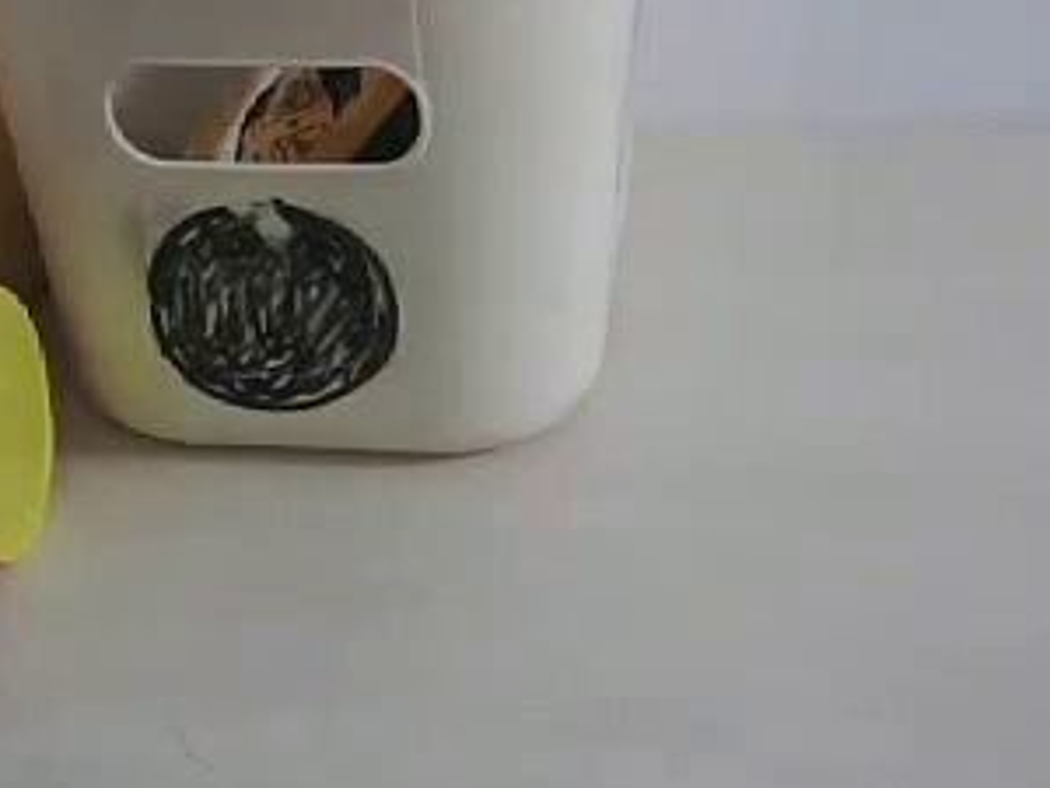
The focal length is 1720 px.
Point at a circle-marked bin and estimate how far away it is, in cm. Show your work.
Pixel: (414, 302)
Edge pixels: (1, 98), (628, 98)
Size in the image = 628 - 1 = 627 px
Physical size ~ 16.2 cm
Distance = focal length * physical size / size in the image = 1720 * 16.2 / 627 = 44.4 cm
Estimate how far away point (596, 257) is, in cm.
47.7
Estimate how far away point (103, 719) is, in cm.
40.4
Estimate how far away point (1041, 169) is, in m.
0.620
